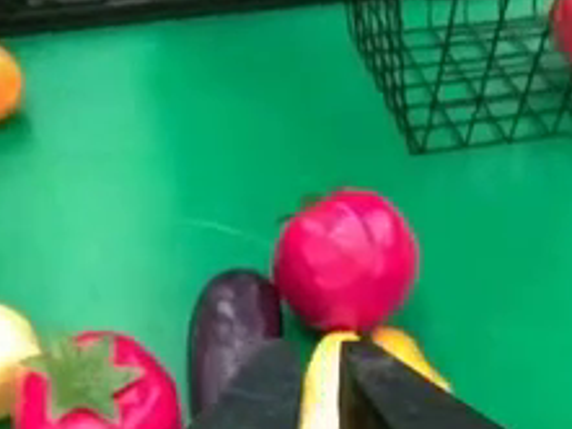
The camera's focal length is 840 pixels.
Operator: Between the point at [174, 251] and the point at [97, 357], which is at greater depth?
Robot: The point at [174, 251] sits farther back.
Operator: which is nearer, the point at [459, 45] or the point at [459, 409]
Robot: The point at [459, 409] is closer.
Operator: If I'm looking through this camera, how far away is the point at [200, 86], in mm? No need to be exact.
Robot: Around 603mm.
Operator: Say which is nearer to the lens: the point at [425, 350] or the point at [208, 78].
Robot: Closer: the point at [425, 350]
